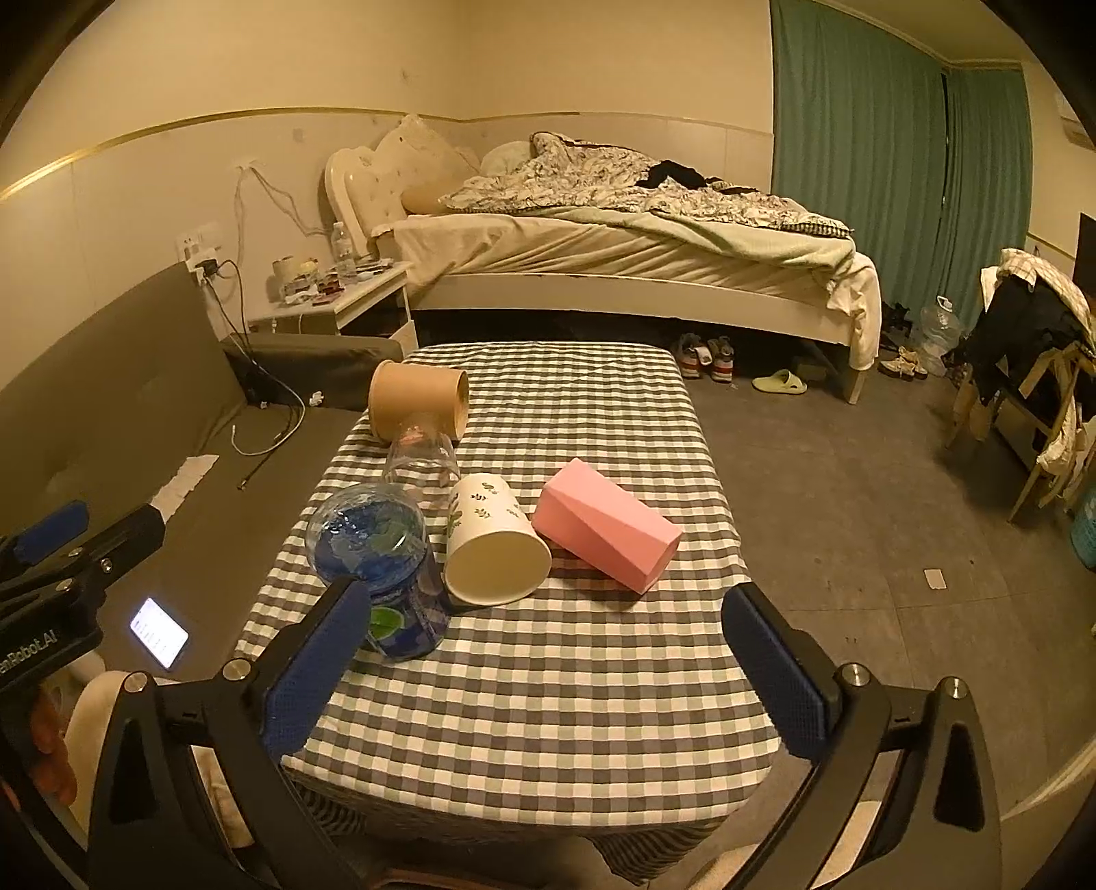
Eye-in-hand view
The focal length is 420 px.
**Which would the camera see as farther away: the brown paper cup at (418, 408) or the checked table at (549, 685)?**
It's the brown paper cup.

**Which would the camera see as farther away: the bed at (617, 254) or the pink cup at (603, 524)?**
It's the bed.

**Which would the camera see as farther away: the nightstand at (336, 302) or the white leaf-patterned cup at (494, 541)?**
It's the nightstand.

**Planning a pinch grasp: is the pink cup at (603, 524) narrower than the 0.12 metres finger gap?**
Yes.

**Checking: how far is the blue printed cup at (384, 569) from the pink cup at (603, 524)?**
I get 14.4 centimetres.

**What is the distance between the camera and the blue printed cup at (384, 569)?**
Looks like 20.6 centimetres.

